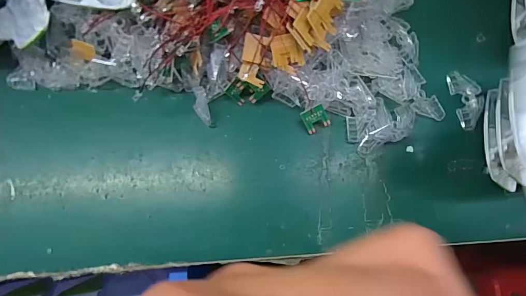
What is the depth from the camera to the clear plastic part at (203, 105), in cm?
35.1
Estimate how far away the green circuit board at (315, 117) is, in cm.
35.9
